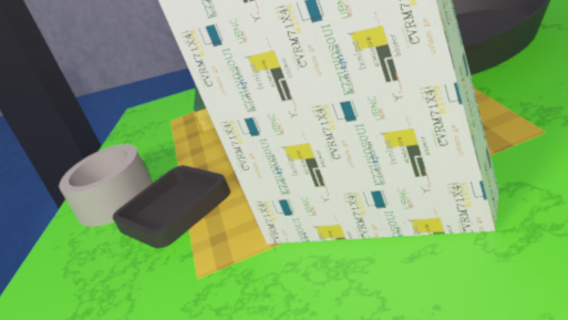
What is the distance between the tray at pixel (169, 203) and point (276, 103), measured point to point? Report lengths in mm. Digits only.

259

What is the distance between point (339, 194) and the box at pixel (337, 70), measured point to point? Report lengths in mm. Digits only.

111

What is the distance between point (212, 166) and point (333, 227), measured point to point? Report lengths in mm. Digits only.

246

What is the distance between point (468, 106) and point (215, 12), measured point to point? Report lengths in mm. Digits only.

192

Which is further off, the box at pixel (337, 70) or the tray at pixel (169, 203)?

tray

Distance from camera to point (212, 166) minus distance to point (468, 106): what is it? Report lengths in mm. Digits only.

285

